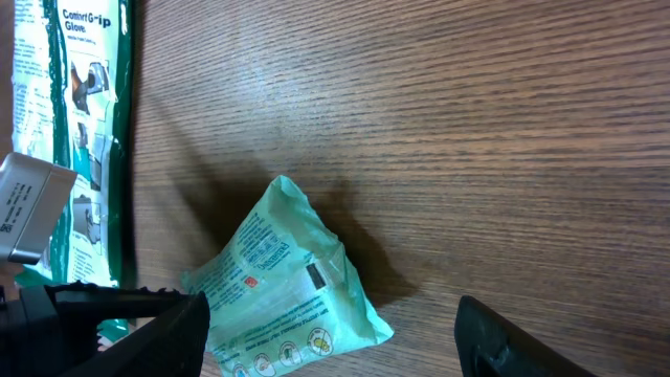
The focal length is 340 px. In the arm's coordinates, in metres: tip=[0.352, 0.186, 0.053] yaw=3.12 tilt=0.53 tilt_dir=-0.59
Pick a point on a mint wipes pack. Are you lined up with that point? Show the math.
Mint wipes pack: at (294, 314)
Spot straight below the gripper: (395, 246)
Error right in the picture ≈ -0.037 m
Error up in the picture ≈ -0.030 m
Picture right, in the arm's axes = (cos(yaw), sin(yaw)) = (cos(3.12), sin(3.12)) = (-1.000, 0.022)
Picture up, in the arm's axes = (-sin(yaw), cos(yaw)) = (-0.022, -1.000)
Move = error right * picture right + error up * picture up = -0.037 * (-1.000, 0.022) + (-0.030) * (-0.022, -1.000) = (0.038, 0.029) m
Goal = tip + move = (0.352, 0.186) + (0.038, 0.029) = (0.390, 0.215) m
Length of the move = sqrt(0.038^2 + 0.029^2) = 0.048 m
Lined up (within 0.02 m)? 0.048 >= 0.02, so no
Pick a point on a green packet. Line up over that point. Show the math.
Green packet: at (73, 32)
Spot straight below the gripper: (395, 246)
Error right in the picture ≈ -0.216 m
Error up in the picture ≈ 0.114 m
Picture right, in the arm's axes = (cos(yaw), sin(yaw)) = (cos(3.12), sin(3.12)) = (-1.000, 0.022)
Picture up, in the arm's axes = (-sin(yaw), cos(yaw)) = (-0.022, -1.000)
Move = error right * picture right + error up * picture up = -0.216 * (-1.000, 0.022) + 0.114 * (-0.022, -1.000) = (0.213, -0.119) m
Goal = tip + move = (0.352, 0.186) + (0.213, -0.119) = (0.565, 0.067) m
Length of the move = sqrt(0.213^2 + (-0.119)^2) = 0.244 m
Already lined up (within 0.02 m)? 0.244 >= 0.02, so no
